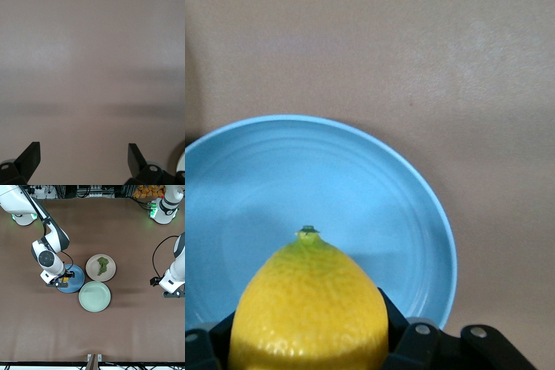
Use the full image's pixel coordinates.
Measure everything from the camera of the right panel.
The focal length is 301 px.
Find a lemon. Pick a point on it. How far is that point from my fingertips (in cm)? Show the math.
Where the fingertips would meet: pixel (321, 295), depth ~ 16.4 cm
Lemon: pixel (308, 309), depth ~ 9.3 cm
Forward = object depth - fingertip depth = 9.3 - 16.4 = -7.1 cm
Right of the fingertips ~ 0.1 cm
Down from the fingertips ~ -2.1 cm
Straight-line distance = sqrt(forward**2 + right**2 + down**2) = sqrt((-7.1)**2 + 0.1**2 + (-2.1)**2) = 7.4 cm
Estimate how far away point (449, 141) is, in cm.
18.6
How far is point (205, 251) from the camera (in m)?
0.197
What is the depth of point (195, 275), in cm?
20.0
